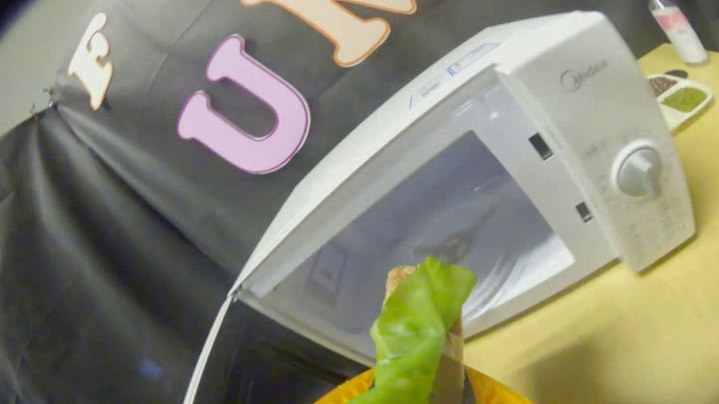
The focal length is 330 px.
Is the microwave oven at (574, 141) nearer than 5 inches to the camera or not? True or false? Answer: False
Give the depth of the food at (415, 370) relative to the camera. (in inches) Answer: Somewhere near 3.7 inches.
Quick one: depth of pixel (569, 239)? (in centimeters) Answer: It's 23.6 centimeters away.
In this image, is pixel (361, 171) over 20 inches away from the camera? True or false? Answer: False
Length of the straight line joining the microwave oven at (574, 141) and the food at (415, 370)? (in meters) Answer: roughly 0.171 meters
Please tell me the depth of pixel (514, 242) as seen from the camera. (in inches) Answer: Pixel (514, 242) sits about 12.8 inches away.
